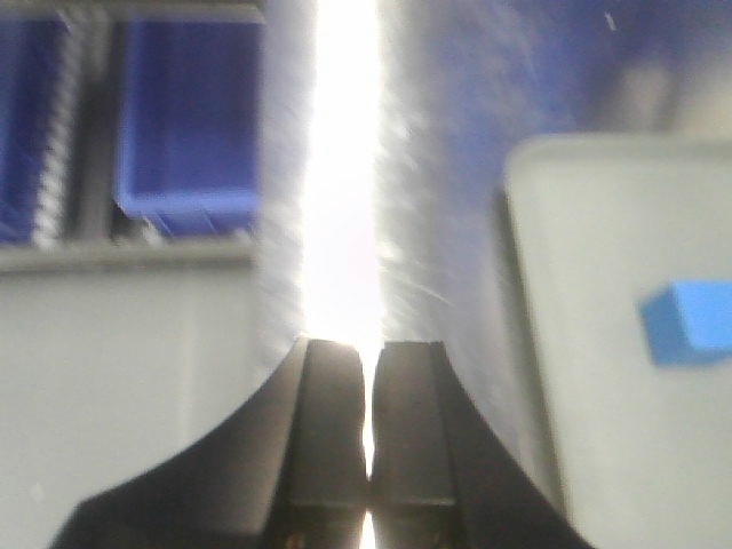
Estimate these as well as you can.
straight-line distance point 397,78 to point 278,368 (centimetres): 30
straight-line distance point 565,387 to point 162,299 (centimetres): 81
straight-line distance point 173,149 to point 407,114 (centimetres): 67
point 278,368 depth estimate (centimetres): 11
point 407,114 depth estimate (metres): 0.36
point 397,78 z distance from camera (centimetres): 37
